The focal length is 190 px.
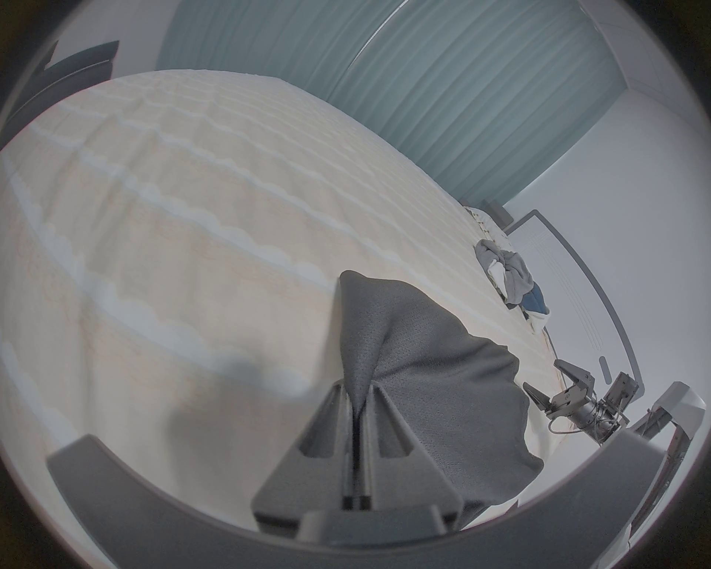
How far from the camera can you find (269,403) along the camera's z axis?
0.263 feet

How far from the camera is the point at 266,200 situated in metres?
0.155

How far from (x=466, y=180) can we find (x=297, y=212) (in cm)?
173.1

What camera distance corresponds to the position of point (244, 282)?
0.107 metres

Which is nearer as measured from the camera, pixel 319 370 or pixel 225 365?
pixel 225 365

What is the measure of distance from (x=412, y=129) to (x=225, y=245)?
154.4cm

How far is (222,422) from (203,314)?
0.176ft

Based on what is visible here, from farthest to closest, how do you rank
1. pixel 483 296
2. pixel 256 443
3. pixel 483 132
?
pixel 483 132
pixel 483 296
pixel 256 443

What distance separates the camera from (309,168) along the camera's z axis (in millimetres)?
229

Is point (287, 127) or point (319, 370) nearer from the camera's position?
point (319, 370)

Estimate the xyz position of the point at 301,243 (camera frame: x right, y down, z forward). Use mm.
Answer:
(-43, -33, 151)

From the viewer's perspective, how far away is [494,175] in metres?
1.257

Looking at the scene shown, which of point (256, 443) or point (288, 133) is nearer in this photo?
point (256, 443)

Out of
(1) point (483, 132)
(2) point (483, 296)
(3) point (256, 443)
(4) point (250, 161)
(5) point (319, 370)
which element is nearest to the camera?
(3) point (256, 443)

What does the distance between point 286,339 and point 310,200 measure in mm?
149

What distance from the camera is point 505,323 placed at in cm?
38.2

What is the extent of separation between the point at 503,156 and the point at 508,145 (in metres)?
0.104

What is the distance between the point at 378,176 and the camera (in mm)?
377

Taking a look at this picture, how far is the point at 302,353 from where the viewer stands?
105mm

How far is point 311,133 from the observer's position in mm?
319

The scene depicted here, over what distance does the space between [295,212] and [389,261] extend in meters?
0.111

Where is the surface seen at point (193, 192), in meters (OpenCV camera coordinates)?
(-0.125, -0.072, 0.114)

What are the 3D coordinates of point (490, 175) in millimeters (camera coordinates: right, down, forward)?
(1146, -917, 1262)
